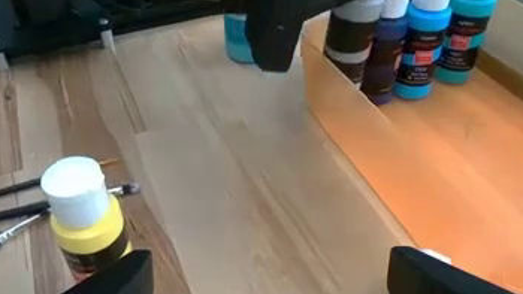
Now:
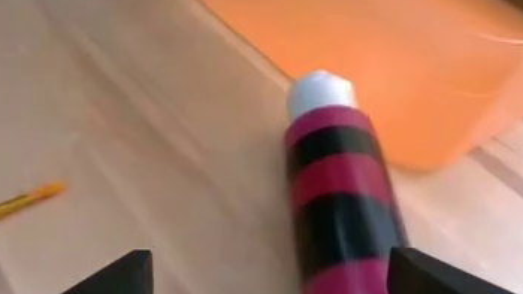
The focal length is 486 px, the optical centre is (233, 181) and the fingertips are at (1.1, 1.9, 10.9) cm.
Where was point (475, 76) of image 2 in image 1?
out of view
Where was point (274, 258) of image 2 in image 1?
out of view
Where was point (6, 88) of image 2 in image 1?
[217, 229]
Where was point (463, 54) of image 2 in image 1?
[520, 268]
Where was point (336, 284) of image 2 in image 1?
out of view
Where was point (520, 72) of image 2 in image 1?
out of view
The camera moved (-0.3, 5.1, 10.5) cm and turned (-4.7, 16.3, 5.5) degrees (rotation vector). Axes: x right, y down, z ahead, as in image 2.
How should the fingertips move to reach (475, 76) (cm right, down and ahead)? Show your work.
Same point in image 1: out of view, so can't triangulate
Estimated depth ≈ 15.2 cm
Right of the camera = (x - centre x) × depth / focal length = (475 - 233) × 15.2 / 486 = 7.6 cm
Down from the camera = (y - centre y) × depth / focal length = (76 - 181) × 15.2 / 486 = -3.3 cm
Offset = (right, down, depth) - fingertips = (7.6, -3.3, 15.2) - (1.1, 1.9, 10.9) = (6.5, -5.2, 4.3) cm
Between the fingers? no
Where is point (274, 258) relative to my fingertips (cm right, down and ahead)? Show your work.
Same point in image 1: out of view, so can't triangulate
Estimated depth ≈ 16.2 cm
Right of the camera = (x - centre x) × depth / focal length = (274 - 233) × 16.2 / 486 = 1.4 cm
Down from the camera = (y - centre y) × depth / focal length = (258 - 181) × 16.2 / 486 = 2.6 cm
Offset = (right, down, depth) - fingertips = (1.4, 2.6, 16.2) - (1.1, 1.9, 10.9) = (0.3, 0.7, 5.3) cm
Between the fingers? no
